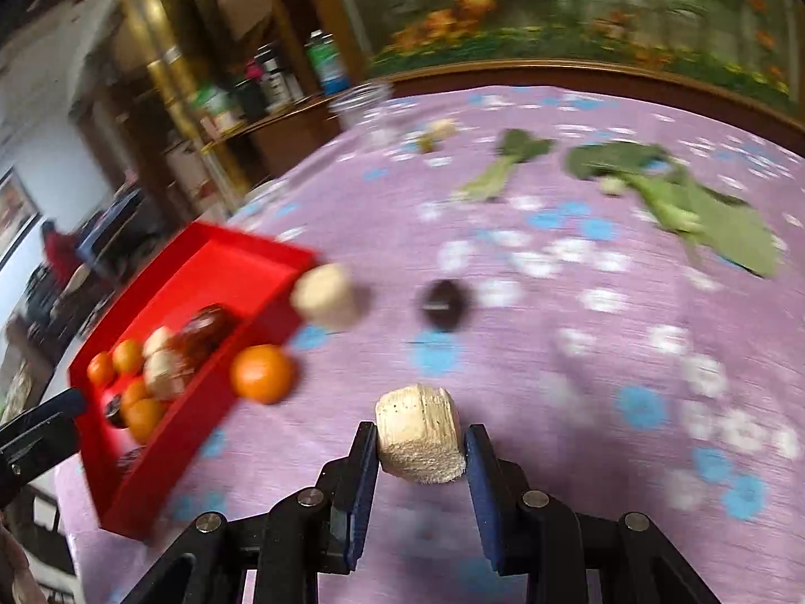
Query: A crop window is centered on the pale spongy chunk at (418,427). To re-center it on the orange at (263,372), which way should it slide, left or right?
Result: left
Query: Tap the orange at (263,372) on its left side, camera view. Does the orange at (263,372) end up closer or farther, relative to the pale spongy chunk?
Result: closer
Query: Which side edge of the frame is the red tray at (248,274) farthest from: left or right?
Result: right
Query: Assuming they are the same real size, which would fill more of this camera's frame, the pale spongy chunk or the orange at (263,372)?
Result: the pale spongy chunk
